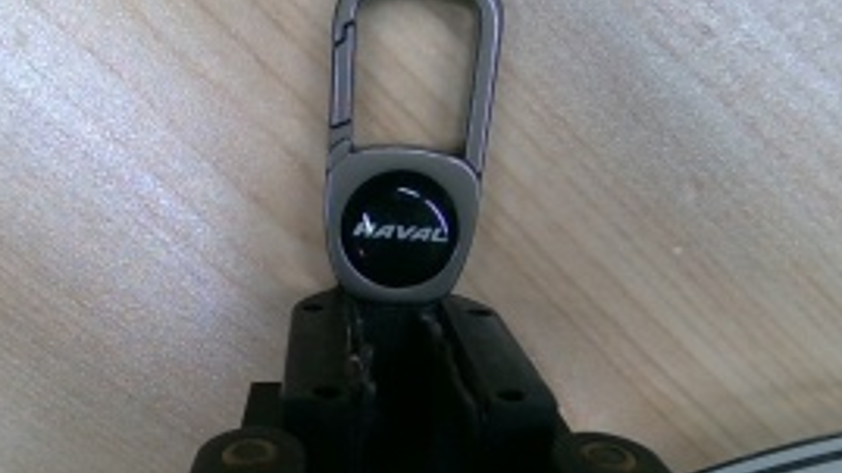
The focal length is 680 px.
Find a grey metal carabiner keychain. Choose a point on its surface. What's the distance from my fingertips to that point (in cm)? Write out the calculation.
Where the fingertips would meet: pixel (387, 377), depth: about 11.2 cm
Grey metal carabiner keychain: pixel (402, 189), depth: about 7.8 cm
Ahead = object depth - fingertip depth = 7.8 - 11.2 = -3.4 cm
Right of the fingertips: about -0.1 cm
Down from the fingertips: about -2.4 cm
Total distance = sqrt(ahead^2 + right^2 + down^2) = sqrt((-3.4)^2 + (-0.1)^2 + (-2.4)^2) = 4.2 cm
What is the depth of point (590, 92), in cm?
9.3
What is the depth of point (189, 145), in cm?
9.6
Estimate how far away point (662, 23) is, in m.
0.089
